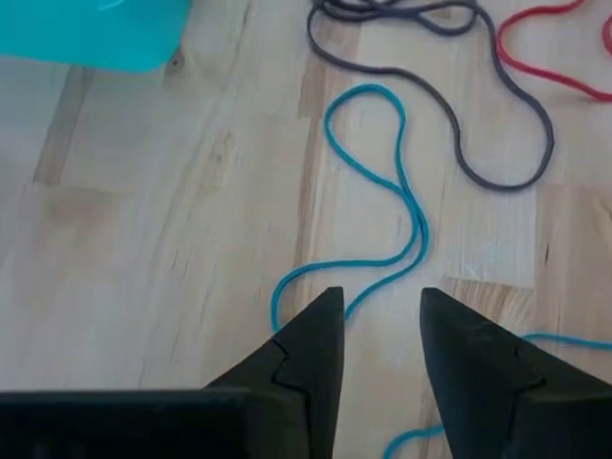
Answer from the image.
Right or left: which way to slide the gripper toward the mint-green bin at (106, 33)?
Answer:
Left
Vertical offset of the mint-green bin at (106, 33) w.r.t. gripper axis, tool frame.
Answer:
7.4 centimeters up
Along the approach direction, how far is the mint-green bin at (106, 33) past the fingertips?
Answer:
7.8 centimeters
